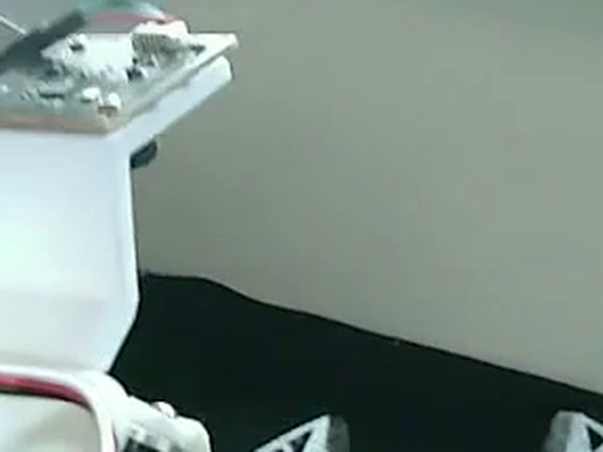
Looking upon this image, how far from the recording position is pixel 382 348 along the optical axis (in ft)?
1.830

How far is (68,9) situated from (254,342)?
8.29 inches

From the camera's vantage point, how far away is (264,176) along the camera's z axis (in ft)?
1.660

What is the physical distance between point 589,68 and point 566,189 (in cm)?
6.2

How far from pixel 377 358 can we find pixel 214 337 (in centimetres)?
10.0

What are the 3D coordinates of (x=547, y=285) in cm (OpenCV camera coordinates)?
(12.4, 3.0, 46.9)

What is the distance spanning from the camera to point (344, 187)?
0.487 meters

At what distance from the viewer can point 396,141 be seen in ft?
1.502

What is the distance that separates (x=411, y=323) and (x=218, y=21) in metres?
0.189

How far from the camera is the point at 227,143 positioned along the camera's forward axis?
1.650ft

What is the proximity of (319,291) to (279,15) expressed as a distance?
0.537 feet

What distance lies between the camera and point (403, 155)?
0.461 m

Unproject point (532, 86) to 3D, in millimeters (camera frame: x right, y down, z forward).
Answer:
(101, -61, 412)

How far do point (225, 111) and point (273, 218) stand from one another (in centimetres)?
6.6

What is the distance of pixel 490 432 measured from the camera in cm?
50.2

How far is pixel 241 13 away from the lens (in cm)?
45.0

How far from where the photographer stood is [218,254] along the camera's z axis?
1.820 feet

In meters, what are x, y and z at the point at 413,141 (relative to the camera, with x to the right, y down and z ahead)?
(0.053, -0.041, 0.454)
